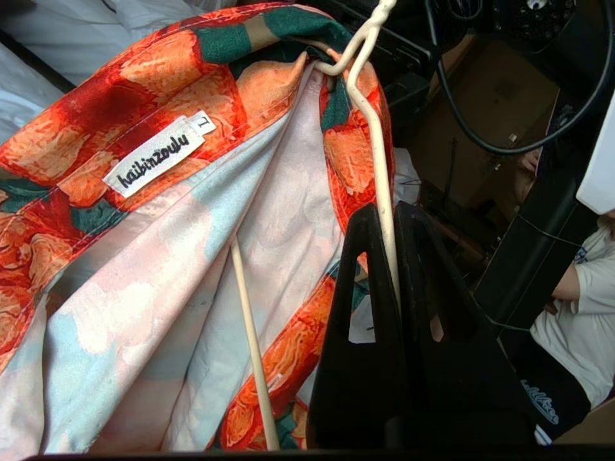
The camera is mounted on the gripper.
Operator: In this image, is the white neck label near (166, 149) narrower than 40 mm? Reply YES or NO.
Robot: YES
